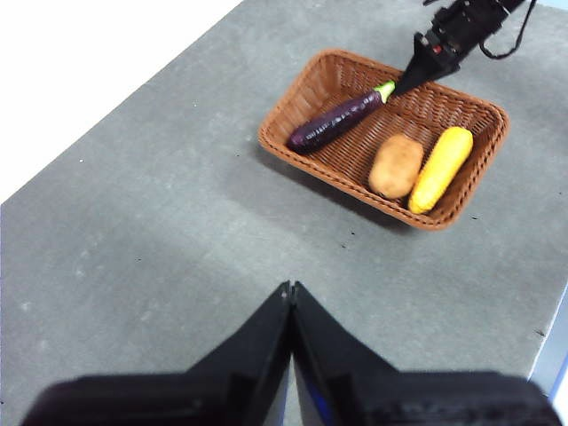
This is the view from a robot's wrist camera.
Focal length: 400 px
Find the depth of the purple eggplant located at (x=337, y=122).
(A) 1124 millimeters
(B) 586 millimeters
B
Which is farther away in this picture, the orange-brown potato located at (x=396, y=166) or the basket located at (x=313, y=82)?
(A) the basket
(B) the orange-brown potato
A
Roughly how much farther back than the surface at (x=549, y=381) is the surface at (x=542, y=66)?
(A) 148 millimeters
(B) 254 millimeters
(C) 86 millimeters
B
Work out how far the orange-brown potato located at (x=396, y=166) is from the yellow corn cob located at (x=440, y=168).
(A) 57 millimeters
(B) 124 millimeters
A
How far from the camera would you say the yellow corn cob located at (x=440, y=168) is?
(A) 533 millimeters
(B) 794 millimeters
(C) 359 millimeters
A
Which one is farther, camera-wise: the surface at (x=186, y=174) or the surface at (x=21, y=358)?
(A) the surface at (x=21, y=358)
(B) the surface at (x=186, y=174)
B
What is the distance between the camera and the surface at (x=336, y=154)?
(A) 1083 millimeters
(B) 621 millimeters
B
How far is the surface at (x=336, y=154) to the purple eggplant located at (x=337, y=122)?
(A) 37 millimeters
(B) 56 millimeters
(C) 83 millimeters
B
